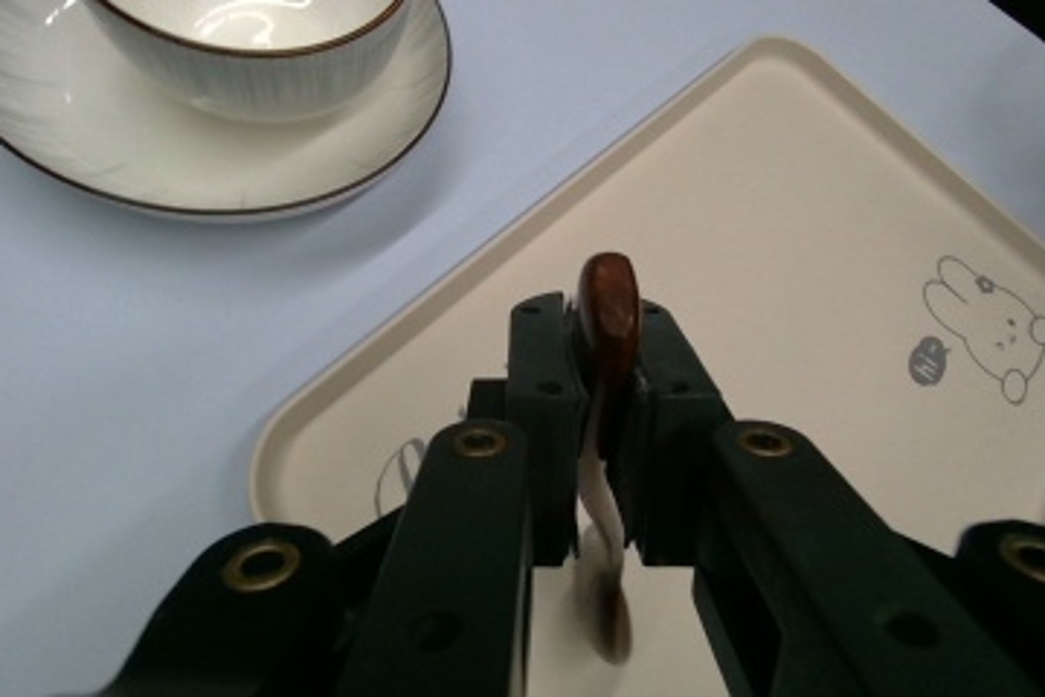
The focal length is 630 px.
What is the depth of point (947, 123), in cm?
39.3
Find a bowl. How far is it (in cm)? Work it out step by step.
Location: (268, 62)
Endpoints: (129, 60), (387, 60)
Size in pixels = 387 - 129 = 258 px
Actual size ≈ 8.3 cm
Depth = focal length × actual size / size in pixels = 630 × 8.3 / 258 = 20.3 cm
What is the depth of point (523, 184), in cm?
28.9
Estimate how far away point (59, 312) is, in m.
0.219
